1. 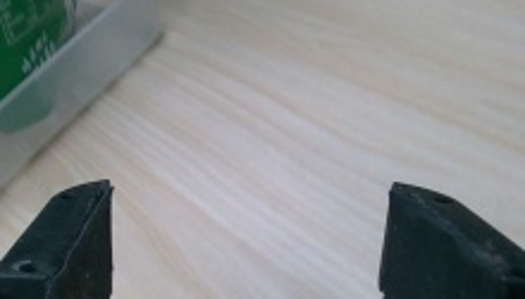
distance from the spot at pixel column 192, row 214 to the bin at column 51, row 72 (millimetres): 114
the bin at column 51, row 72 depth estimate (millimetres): 283
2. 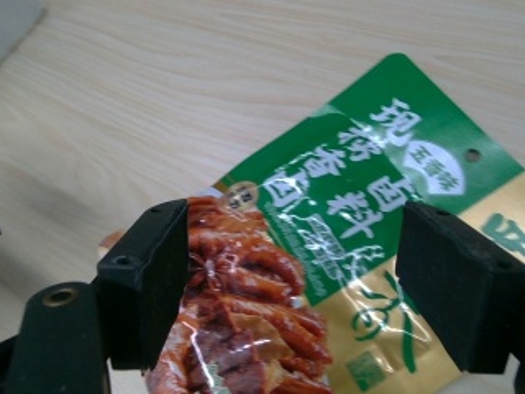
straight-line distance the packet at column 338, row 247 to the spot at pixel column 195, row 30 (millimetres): 225
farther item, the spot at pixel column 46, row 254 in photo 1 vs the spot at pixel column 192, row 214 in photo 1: spot at pixel column 192, row 214 in photo 1
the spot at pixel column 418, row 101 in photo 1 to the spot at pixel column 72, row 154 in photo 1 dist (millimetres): 199
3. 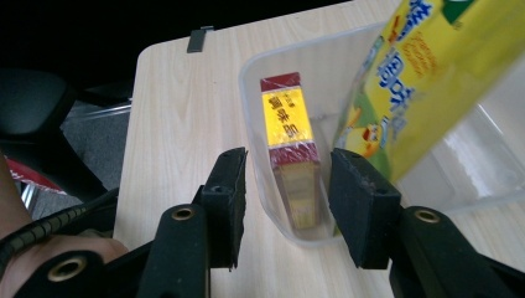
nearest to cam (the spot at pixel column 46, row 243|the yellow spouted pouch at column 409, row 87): yellow spouted pouch at column 409, row 87
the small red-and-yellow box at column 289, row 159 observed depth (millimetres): 129
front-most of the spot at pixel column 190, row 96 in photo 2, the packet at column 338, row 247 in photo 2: packet at column 338, row 247 in photo 2
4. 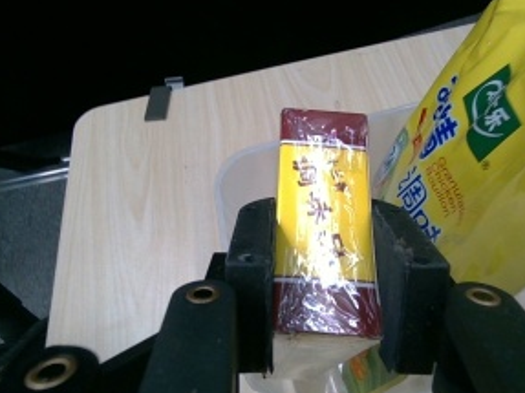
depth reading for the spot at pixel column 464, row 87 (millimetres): 150
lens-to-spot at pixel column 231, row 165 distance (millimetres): 227
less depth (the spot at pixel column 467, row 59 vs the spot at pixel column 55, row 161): spot at pixel column 467, row 59
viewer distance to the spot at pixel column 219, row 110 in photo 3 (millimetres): 312
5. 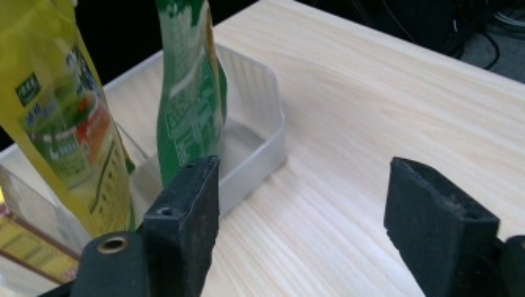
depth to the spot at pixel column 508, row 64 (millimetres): 1320
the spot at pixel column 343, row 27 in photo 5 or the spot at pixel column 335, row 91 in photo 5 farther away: spot at pixel column 343, row 27 in photo 5
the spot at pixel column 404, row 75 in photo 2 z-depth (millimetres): 227
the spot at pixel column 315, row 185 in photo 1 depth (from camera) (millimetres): 262
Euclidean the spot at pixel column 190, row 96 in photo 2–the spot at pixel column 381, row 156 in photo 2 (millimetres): 149
